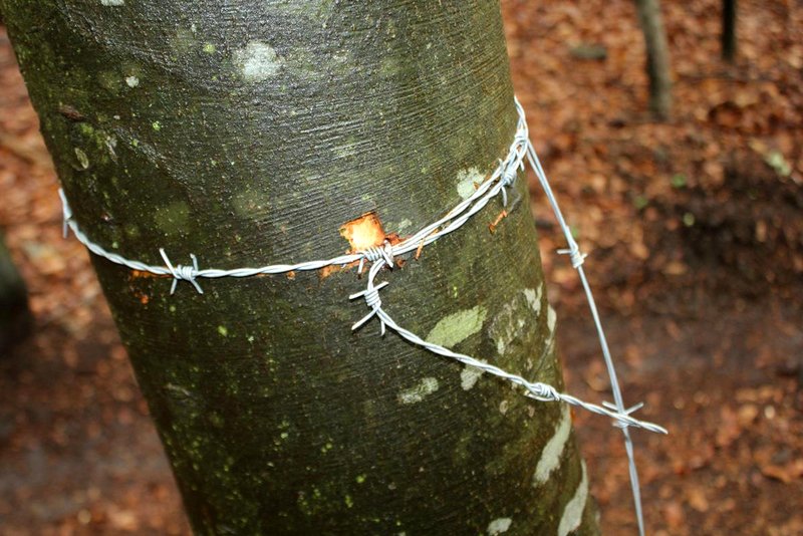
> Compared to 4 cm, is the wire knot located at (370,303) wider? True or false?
false
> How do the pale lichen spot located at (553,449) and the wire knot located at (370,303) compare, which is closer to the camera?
the wire knot
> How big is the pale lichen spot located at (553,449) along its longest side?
approximately 4.7 cm
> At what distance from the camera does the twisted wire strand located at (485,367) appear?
approximately 56.8 cm
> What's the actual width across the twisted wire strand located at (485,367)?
approximately 0.5 cm
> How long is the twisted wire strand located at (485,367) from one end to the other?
approximately 18.3 cm
